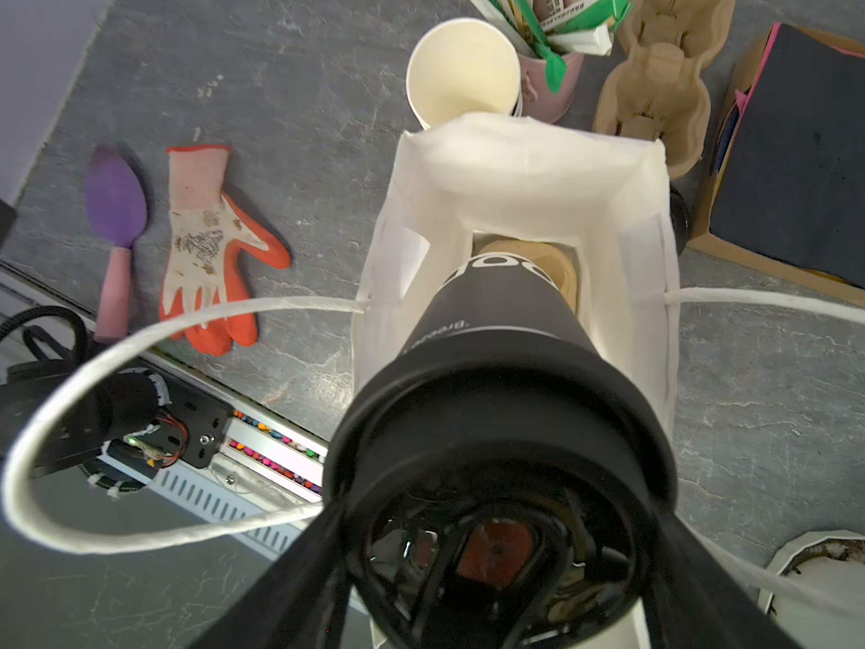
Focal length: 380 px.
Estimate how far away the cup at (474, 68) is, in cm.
29.3
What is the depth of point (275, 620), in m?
0.06
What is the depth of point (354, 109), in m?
0.45
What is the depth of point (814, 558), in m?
0.40
